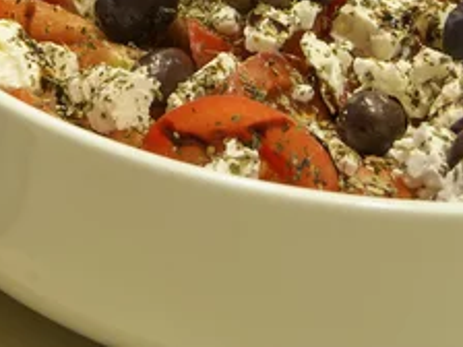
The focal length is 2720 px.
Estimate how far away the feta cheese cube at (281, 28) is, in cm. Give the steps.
Opposite edges: (243, 30), (315, 23)
Physical size ≈ 2.0 cm
Size in the image = sqrt((315 - 243)^2 + (30 - 23)^2) = 72 px
Depth = focal length * physical size / size in the image = 2720 * 2.0 / 72 = 75.6 cm
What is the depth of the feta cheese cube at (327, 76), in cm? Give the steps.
Opposite edges: (306, 32), (341, 108)
Physical size ≈ 2.3 cm
Size in the image = sqrt((341 - 306)^2 + (108 - 32)^2) = 84 px
Depth = focal length * physical size / size in the image = 2720 * 2.3 / 84 = 74.5 cm
